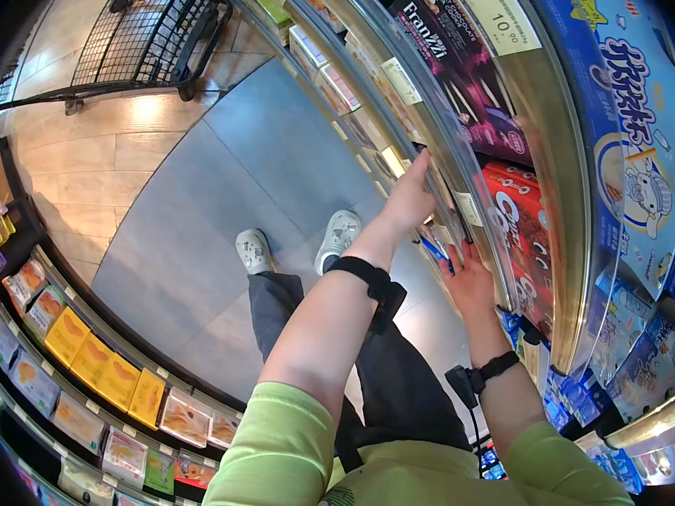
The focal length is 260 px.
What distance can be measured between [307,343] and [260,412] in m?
0.07

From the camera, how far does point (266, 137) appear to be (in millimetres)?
809

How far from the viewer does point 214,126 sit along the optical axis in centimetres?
76.0

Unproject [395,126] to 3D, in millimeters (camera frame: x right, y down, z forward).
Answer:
(107, -239, 440)

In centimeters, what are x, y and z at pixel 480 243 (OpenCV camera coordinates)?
(24.9, -1.8, 40.5)

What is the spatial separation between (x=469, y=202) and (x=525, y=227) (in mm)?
110

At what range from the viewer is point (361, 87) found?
0.42m

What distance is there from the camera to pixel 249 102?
0.74 m

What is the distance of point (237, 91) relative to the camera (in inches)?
28.32

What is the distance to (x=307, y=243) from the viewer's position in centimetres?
100.7

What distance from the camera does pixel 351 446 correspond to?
0.33 metres

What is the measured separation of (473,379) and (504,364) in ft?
0.18

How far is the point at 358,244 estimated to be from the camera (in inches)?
11.53

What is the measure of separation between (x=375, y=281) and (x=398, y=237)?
7.1cm

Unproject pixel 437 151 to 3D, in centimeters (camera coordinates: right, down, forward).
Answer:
(14.0, -14.5, 32.8)

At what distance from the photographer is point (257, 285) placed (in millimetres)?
813
